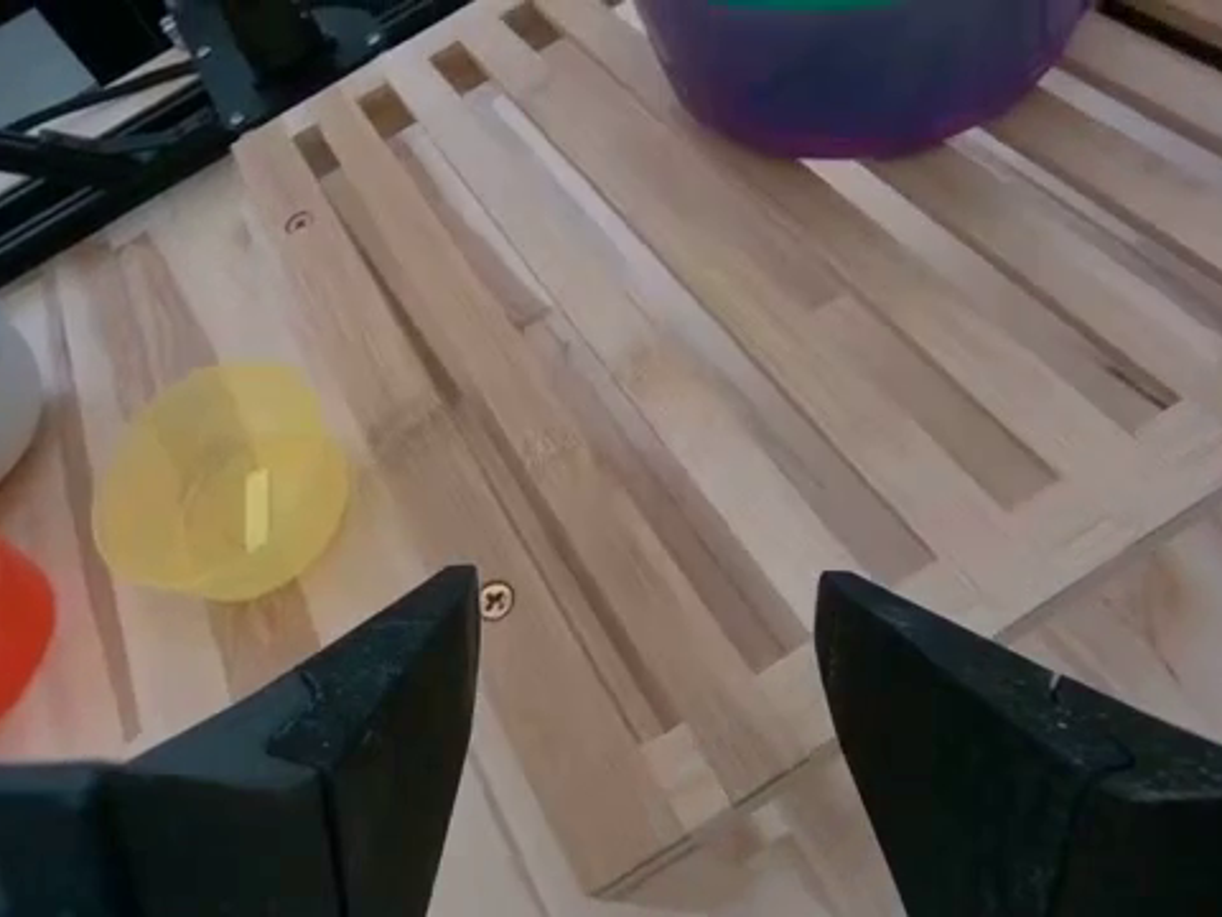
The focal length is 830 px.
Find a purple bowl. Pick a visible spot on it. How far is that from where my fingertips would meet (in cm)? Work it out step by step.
Where the fingertips would meet: at (662, 607), depth ≈ 10.9 cm
Purple bowl: at (861, 59), depth ≈ 16.7 cm
Forward = object depth − fingertip depth = 16.7 − 10.9 = 5.8 cm
Right of the fingertips ≈ 4.6 cm
Down from the fingertips ≈ -10.0 cm
Straight-line distance = √(forward² + right² + down²) = √(5.8² + 4.6² + (-10.0)²) = 12.4 cm
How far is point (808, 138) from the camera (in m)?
0.190
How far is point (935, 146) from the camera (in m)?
0.196
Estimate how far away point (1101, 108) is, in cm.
19.3
